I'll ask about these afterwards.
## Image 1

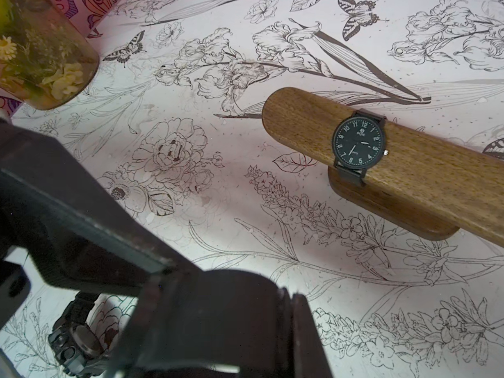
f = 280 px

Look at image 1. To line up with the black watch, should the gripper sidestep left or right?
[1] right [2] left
1

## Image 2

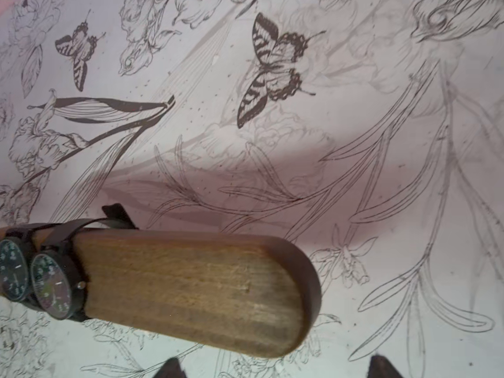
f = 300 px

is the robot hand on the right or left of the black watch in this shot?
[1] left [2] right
2

